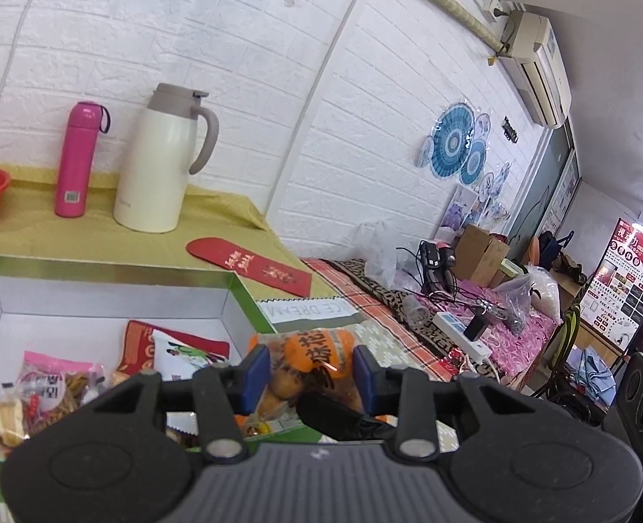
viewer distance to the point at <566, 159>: 233.1 centimeters
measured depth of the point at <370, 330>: 51.6 centimeters
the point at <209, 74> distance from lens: 55.8 centimeters
